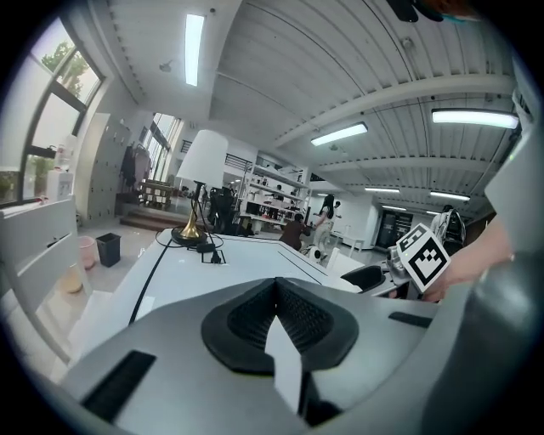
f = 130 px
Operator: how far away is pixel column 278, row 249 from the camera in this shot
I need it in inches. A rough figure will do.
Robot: Approx. 24 in.
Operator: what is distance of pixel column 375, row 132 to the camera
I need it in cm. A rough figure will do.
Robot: Approx. 184 cm.
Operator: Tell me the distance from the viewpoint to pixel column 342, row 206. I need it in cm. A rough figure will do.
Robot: Approx. 524 cm.
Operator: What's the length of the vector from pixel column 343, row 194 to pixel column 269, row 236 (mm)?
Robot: Approx. 4051 mm.
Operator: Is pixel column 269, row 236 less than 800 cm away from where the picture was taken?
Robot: Yes.
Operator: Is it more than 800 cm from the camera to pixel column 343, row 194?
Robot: No.
